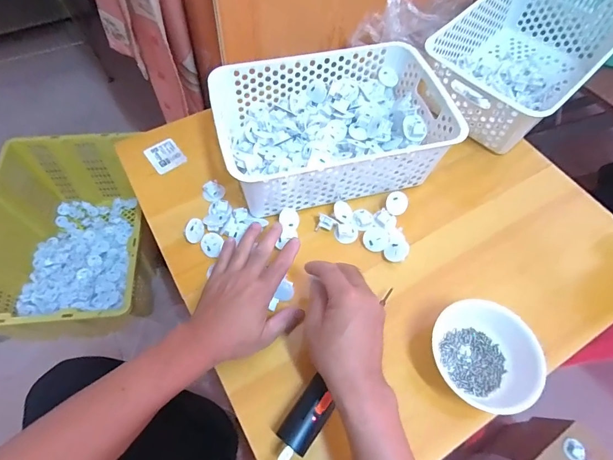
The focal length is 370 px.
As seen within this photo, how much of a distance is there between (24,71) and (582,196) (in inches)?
77.03

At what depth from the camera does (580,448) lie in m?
0.642

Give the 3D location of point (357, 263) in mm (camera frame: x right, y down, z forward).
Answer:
(69, 46, 506)

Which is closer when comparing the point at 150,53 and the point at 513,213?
the point at 513,213

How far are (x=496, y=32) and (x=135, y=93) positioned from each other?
1.258 metres

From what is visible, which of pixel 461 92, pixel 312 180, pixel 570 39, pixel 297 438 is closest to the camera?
pixel 297 438

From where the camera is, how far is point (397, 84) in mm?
584

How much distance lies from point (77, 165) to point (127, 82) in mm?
543

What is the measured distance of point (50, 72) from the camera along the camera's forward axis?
59.33 inches

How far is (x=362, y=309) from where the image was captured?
347 mm

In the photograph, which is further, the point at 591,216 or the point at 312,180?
the point at 591,216

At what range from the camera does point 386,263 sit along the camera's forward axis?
504 mm

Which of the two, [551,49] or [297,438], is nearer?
[297,438]

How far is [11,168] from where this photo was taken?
0.872 metres

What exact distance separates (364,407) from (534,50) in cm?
72.1

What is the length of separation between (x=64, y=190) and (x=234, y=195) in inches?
29.99

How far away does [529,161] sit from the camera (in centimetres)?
60.1

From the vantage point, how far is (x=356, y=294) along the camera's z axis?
35.2cm

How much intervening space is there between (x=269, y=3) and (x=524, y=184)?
18.91 inches

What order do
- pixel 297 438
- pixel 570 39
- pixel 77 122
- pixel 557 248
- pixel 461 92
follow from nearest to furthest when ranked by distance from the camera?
pixel 297 438, pixel 557 248, pixel 461 92, pixel 570 39, pixel 77 122

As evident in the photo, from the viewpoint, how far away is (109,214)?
1066 millimetres

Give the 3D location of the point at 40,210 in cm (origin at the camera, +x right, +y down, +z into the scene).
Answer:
(-74.6, -5.3, 98.8)

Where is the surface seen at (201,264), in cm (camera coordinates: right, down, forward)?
(-14.3, 4.7, 48.9)
